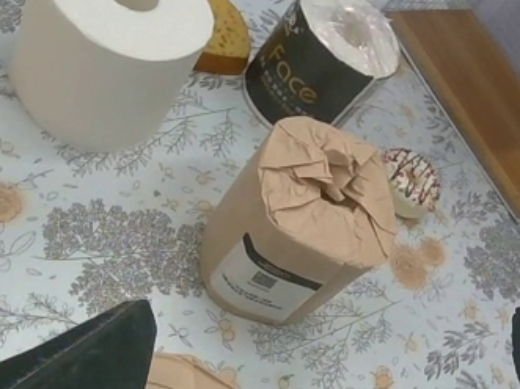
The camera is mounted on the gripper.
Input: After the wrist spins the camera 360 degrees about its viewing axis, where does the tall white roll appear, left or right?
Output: Left
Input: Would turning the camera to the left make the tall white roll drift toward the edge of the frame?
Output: No
